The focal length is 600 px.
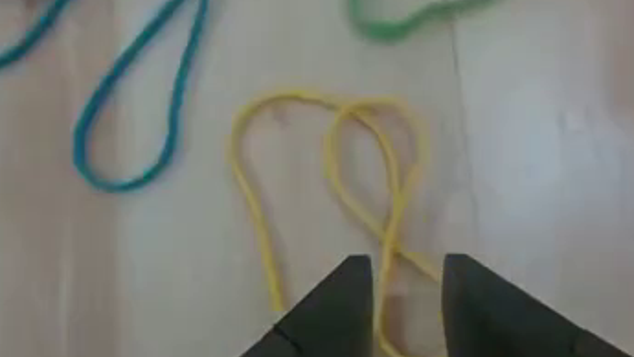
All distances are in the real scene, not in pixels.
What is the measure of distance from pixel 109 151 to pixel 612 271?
13.7 cm

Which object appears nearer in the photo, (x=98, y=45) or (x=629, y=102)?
(x=629, y=102)

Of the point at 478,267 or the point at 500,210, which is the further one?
the point at 500,210

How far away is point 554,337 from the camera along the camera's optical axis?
72 mm

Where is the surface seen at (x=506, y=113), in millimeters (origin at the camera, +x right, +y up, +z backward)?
(50, 17, -156)

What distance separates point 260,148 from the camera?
163 millimetres

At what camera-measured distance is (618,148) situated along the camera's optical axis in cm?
15.1

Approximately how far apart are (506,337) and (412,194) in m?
0.085

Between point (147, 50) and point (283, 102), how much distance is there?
0.042 meters

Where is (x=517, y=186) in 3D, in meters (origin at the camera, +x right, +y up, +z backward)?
(0.052, -0.002, -0.153)

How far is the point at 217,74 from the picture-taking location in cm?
16.8

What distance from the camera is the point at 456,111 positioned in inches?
6.21

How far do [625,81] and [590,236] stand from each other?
0.042 meters

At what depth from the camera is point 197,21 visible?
6.69 inches

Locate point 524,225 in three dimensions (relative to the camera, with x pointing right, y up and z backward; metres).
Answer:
(0.054, -0.012, -0.152)

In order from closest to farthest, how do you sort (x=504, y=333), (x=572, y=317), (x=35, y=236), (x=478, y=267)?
(x=504, y=333) → (x=478, y=267) → (x=572, y=317) → (x=35, y=236)

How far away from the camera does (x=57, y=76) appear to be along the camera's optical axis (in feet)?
0.571

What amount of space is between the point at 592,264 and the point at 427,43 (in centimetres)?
7.2

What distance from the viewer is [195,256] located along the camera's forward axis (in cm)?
16.1

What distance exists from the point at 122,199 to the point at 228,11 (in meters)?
0.060

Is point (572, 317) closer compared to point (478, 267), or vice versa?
point (478, 267)

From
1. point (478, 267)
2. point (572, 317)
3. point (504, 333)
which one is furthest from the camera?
point (572, 317)

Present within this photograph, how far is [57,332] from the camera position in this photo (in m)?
0.164
